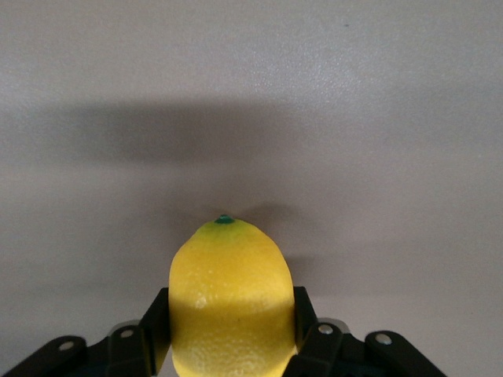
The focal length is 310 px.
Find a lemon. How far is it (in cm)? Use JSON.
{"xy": [231, 290], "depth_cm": 12.4}
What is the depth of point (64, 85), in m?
0.144
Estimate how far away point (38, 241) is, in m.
0.166
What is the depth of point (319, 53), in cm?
14.2
